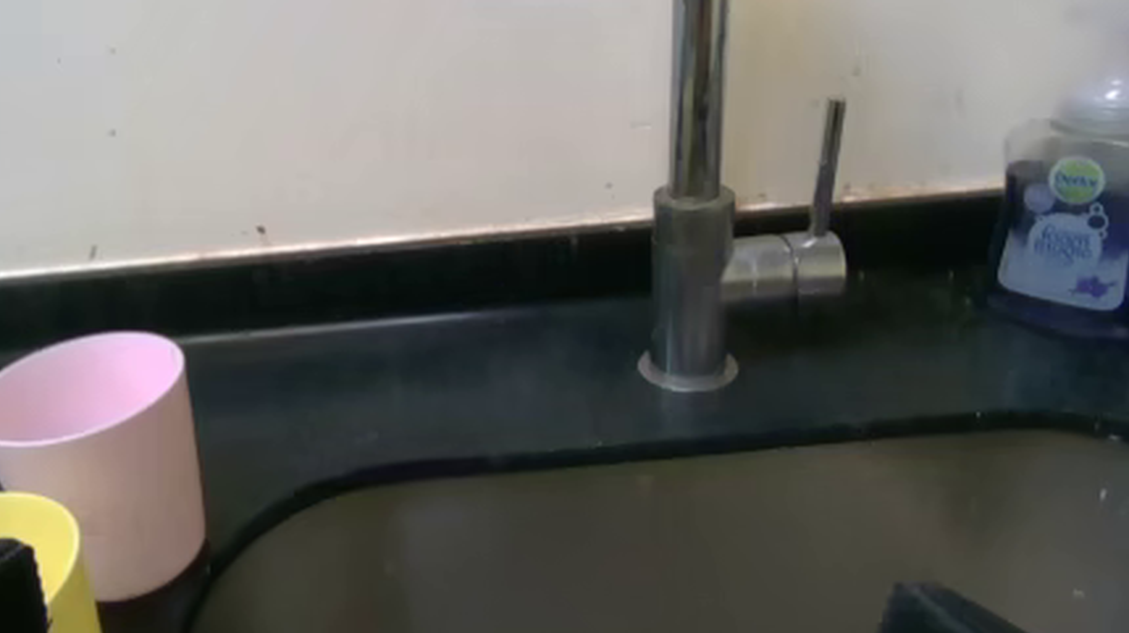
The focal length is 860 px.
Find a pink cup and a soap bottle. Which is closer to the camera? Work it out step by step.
Pink cup: pixel (90, 463), depth ~ 29.3 cm
Soap bottle: pixel (1101, 169), depth ~ 40.6 cm
Comparison: 29.3 < 40.6
Answer: pink cup
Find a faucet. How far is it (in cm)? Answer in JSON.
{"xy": [715, 271], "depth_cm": 39.5}
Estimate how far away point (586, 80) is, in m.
0.468
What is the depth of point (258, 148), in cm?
48.2
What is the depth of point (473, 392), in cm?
43.6
